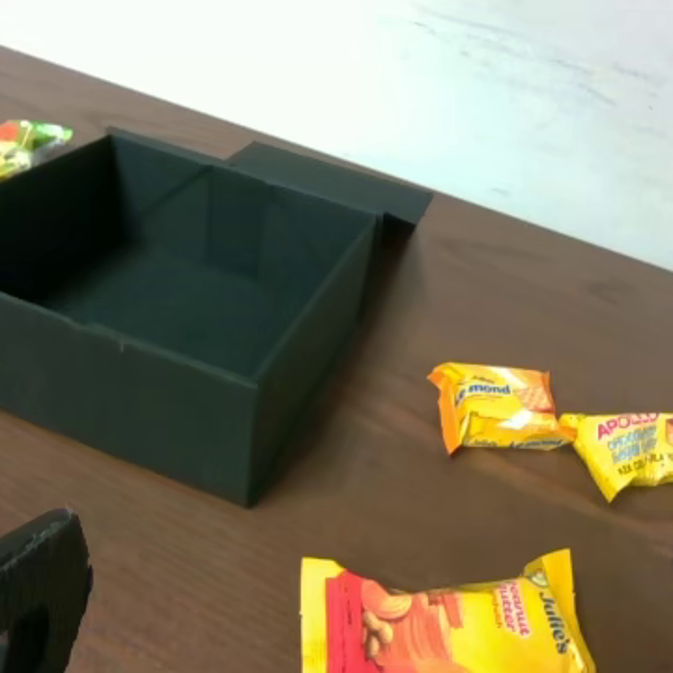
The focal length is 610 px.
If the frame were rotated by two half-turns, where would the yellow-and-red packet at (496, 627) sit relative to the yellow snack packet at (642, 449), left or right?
Left
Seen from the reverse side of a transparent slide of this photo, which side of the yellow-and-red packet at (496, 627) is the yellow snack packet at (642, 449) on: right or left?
Left
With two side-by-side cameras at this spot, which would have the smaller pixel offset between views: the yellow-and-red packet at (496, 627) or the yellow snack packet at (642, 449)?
The yellow snack packet
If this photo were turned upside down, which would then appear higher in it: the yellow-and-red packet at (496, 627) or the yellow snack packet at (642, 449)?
The yellow-and-red packet
